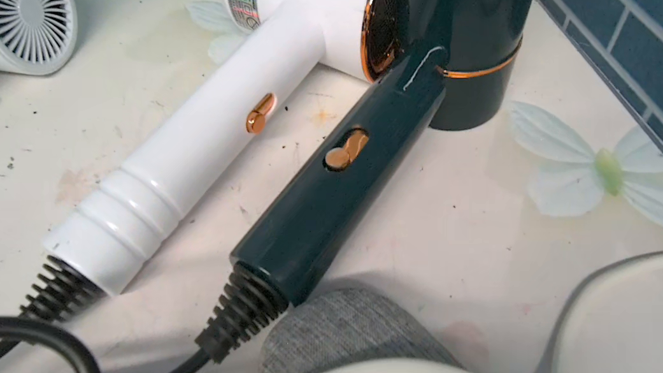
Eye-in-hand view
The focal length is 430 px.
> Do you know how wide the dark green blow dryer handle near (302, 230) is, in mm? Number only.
29
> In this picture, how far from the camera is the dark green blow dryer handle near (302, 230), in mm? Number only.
151
